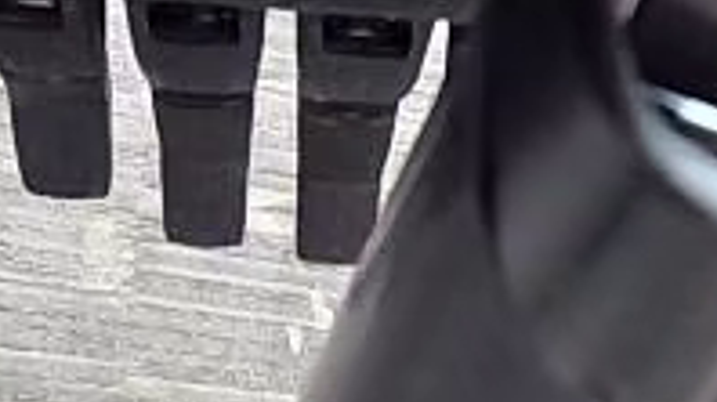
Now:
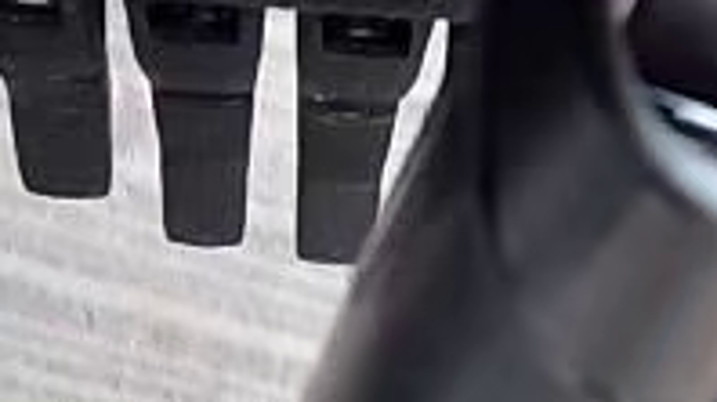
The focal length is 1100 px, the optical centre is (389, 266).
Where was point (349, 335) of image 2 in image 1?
on the gripper
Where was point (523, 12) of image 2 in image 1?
on the gripper
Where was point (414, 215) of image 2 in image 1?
on the gripper
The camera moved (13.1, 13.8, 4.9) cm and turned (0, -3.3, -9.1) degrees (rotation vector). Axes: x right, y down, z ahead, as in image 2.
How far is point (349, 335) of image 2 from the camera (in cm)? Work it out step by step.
In image 1: it moves with the camera, so can't triangulate
Depth by eye ≈ 7.3 cm
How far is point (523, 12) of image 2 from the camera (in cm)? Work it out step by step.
In image 1: it moves with the camera, so can't triangulate
Depth by eye ≈ 6.1 cm
